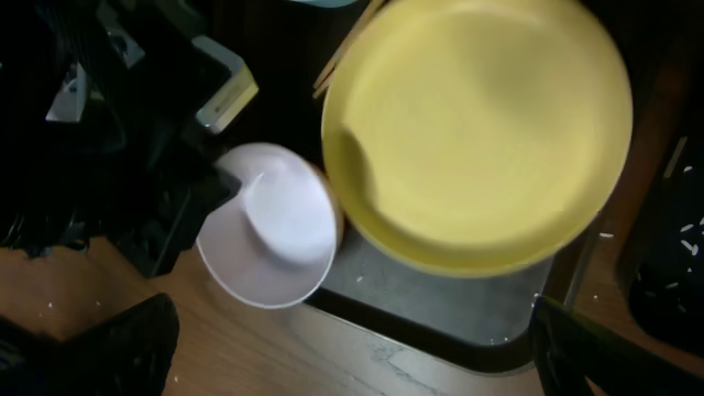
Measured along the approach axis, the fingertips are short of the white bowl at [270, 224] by 19.6 cm.
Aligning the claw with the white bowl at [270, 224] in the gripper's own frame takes 6.9 cm left and 7.8 cm down.
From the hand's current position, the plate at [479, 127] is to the right.
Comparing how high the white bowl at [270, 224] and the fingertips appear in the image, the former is higher.
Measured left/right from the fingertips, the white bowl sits 6.9 cm left.
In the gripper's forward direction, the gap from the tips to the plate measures 16.5 cm.
